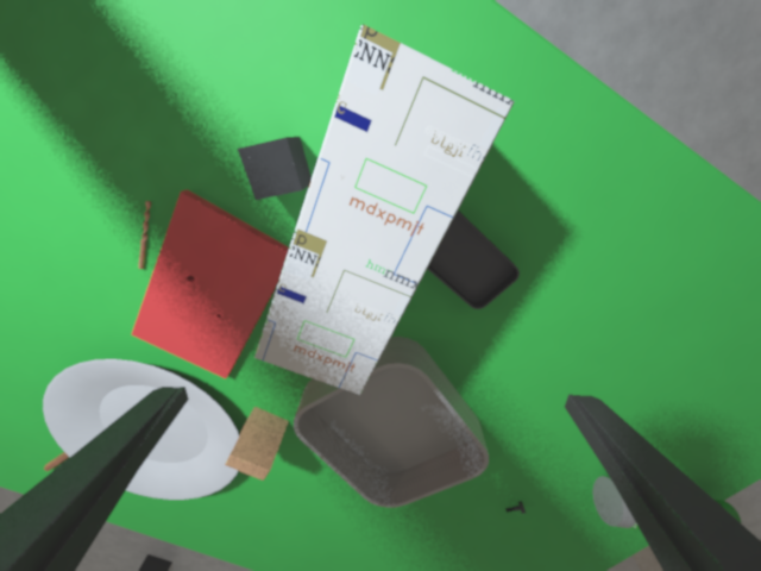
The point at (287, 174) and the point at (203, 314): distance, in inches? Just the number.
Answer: 6.1
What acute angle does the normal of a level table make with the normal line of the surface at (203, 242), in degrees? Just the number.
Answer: 0
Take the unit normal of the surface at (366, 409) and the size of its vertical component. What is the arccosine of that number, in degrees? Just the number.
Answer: 0
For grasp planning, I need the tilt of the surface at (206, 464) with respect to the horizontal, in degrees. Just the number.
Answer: 21
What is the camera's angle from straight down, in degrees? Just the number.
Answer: 25
